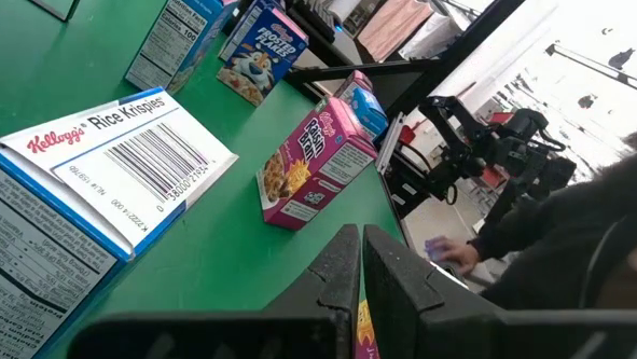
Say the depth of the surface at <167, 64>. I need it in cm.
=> around 34 cm
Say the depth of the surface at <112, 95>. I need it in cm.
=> around 32 cm
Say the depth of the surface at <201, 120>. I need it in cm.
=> around 39 cm
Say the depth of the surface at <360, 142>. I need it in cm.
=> around 30 cm
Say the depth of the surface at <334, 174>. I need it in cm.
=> around 31 cm
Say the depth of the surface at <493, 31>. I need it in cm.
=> around 67 cm
